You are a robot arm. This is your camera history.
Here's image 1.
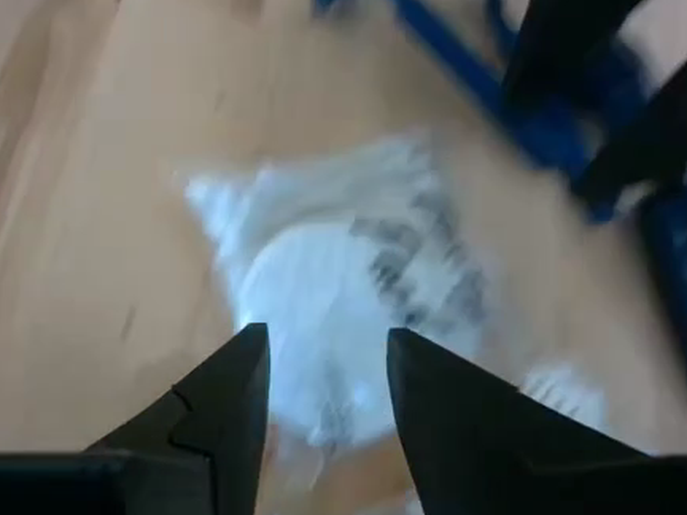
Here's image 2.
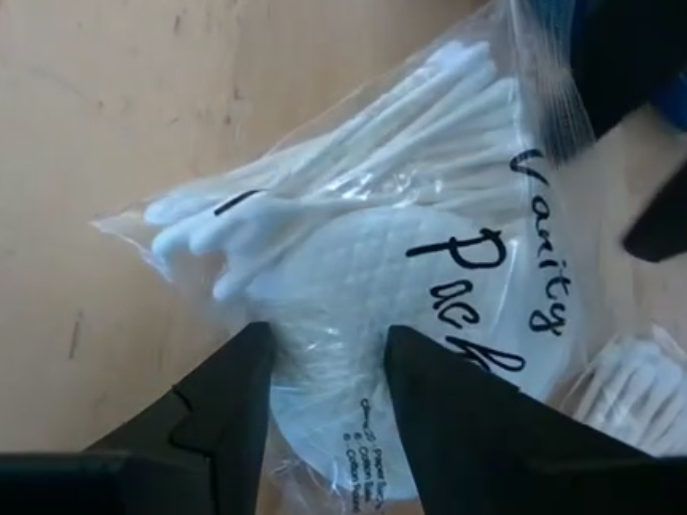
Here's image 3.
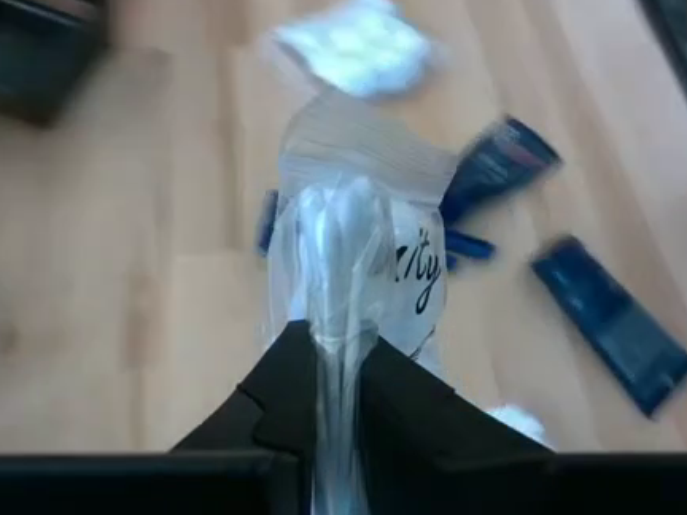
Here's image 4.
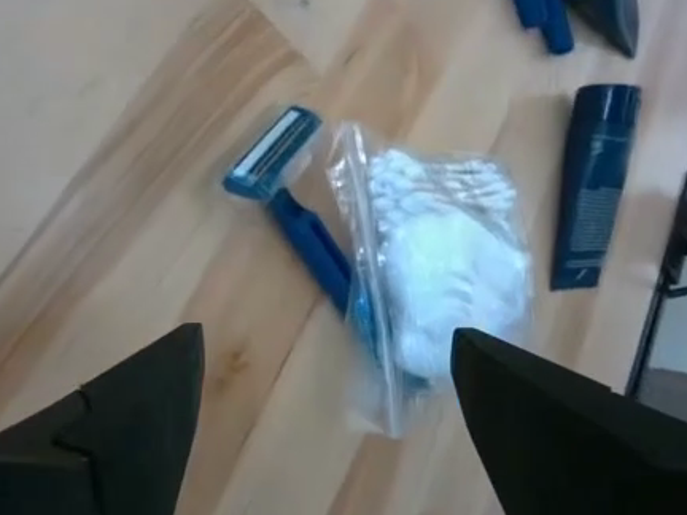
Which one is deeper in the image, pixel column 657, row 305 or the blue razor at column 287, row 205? pixel column 657, row 305
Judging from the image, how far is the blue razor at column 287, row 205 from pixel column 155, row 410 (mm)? 94 mm
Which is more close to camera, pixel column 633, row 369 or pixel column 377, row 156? pixel column 377, row 156
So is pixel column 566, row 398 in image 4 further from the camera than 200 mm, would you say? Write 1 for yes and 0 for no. 0
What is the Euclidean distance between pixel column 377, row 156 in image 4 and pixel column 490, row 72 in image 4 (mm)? 101 mm
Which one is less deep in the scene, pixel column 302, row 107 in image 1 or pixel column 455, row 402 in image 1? pixel column 455, row 402 in image 1
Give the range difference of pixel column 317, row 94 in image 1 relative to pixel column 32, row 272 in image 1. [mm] 52 mm
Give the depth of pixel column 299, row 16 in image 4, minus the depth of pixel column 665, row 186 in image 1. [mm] -48 mm
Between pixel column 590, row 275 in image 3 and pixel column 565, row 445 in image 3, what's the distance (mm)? 90 mm
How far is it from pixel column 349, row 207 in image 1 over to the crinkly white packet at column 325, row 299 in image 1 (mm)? 33 mm
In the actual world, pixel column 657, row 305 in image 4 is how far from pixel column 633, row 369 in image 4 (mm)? 50 mm
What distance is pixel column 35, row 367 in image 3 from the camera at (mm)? 250 mm
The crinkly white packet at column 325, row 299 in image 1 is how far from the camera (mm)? 159 mm
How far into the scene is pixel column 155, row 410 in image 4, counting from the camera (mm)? 75 mm
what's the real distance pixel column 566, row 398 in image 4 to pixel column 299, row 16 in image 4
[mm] 142 mm
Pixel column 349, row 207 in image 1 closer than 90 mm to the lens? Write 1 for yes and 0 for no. 0
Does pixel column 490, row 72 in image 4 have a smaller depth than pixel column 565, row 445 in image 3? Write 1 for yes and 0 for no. 1
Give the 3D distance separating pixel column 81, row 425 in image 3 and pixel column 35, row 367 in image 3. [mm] 40 mm
